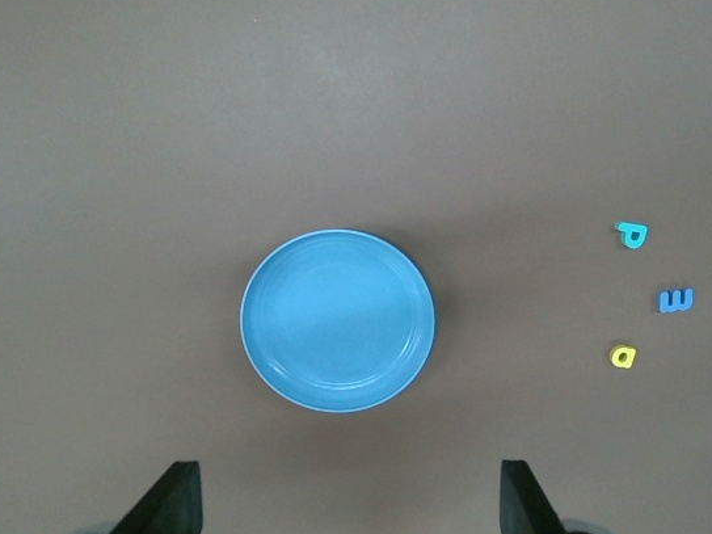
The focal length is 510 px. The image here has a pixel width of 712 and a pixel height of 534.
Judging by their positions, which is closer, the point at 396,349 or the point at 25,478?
the point at 396,349

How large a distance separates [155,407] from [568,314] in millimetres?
465

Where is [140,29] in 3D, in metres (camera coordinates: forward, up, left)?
(0.479, 0.217, 0.196)

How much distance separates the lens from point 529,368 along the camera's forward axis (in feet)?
1.817

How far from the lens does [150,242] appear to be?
1.724 feet

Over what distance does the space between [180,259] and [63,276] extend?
0.398 feet

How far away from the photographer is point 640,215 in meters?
0.512

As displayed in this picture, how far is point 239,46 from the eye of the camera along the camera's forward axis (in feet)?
1.578

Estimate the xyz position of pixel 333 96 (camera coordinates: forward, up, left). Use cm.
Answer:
(49.0, 16.3, 2.1)

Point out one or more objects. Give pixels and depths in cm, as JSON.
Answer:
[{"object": "blue plate", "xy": [337, 320], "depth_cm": 53.8}]

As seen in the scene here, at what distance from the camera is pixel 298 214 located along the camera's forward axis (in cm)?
51.8

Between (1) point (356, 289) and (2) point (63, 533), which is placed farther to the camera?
(2) point (63, 533)

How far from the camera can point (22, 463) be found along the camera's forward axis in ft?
1.922

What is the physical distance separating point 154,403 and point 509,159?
0.460 m

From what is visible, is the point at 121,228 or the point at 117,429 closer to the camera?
the point at 121,228

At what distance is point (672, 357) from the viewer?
1.802 ft

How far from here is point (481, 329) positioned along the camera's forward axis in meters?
0.544

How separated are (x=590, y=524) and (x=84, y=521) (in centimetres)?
61.0
